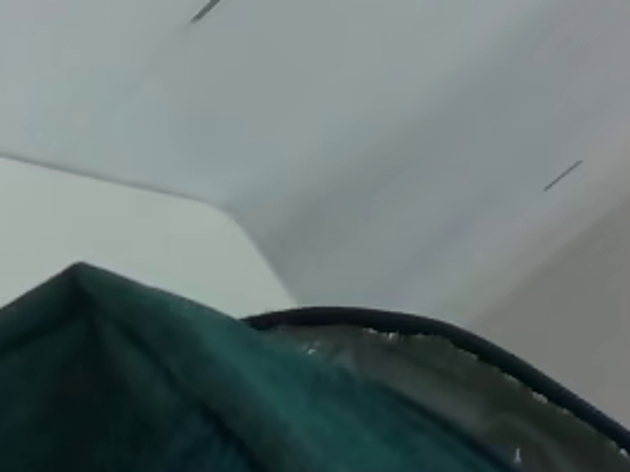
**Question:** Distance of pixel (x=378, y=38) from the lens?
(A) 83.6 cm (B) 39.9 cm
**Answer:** (A) 83.6 cm

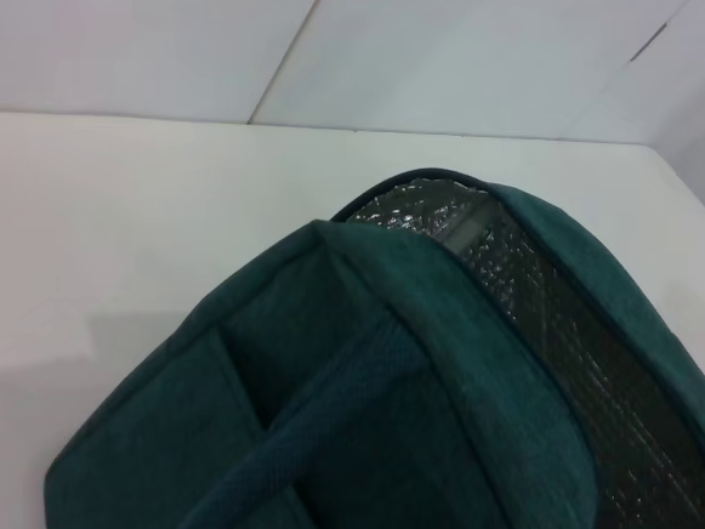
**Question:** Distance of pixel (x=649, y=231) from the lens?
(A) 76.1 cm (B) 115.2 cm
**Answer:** (A) 76.1 cm

